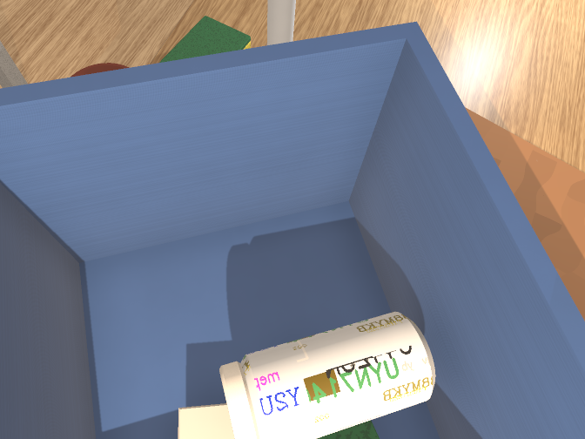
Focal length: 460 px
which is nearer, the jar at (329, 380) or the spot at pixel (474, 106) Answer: jar at (329, 380)
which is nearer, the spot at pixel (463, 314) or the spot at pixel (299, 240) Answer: spot at pixel (463, 314)
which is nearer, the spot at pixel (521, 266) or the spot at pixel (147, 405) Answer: spot at pixel (521, 266)
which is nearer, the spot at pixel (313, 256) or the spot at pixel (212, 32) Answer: spot at pixel (313, 256)
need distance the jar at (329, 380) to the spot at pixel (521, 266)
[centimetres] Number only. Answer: 13.8
